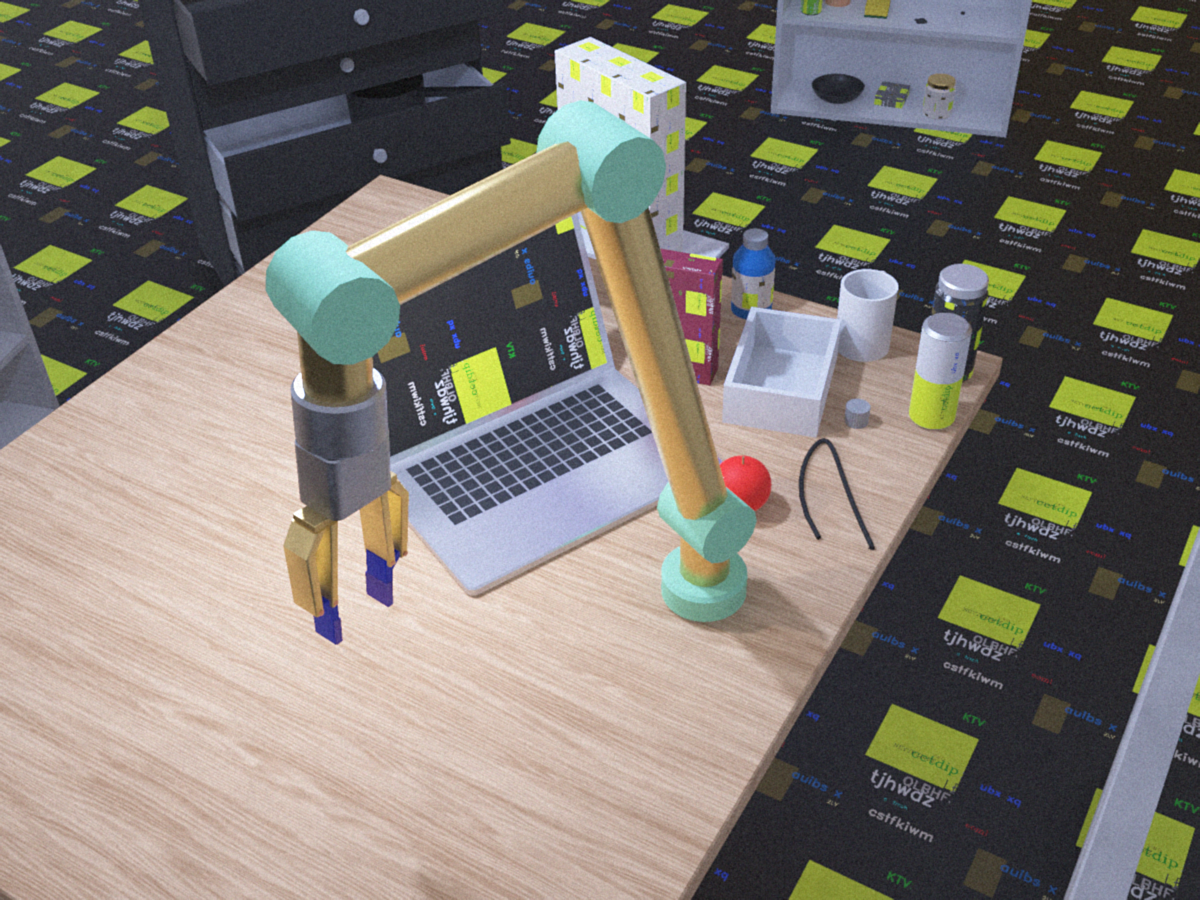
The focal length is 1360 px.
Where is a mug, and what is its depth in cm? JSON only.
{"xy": [866, 314], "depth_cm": 162.9}
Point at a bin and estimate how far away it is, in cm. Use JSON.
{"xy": [781, 365], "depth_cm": 166.8}
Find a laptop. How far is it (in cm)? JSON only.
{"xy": [515, 413], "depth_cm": 159.5}
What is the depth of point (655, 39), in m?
3.96
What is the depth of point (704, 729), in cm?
125.6
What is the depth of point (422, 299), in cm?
150.6
